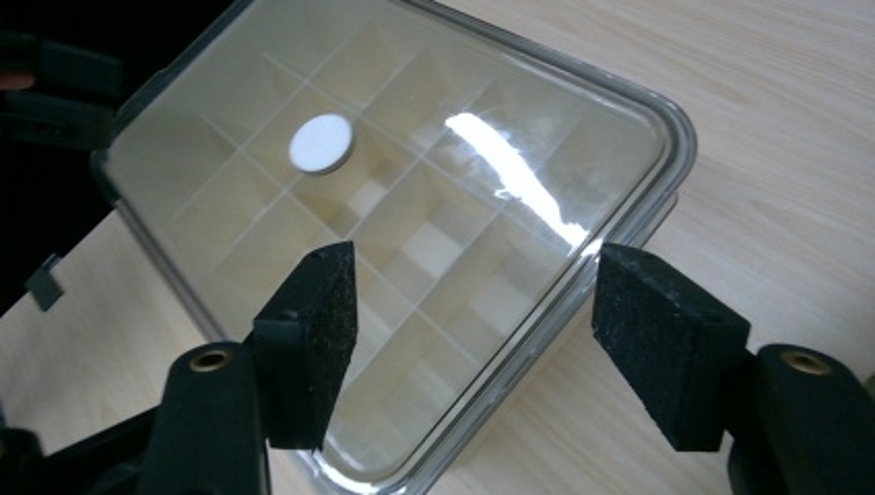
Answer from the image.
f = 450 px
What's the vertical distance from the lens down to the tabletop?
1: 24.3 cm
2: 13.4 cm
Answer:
1: 24.3 cm
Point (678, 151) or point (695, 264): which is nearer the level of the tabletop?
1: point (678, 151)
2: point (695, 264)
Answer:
2: point (695, 264)
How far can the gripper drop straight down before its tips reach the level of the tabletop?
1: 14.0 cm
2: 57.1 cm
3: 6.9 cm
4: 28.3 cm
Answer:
1: 14.0 cm
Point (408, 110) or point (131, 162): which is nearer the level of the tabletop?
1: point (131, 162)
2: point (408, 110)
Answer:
2: point (408, 110)
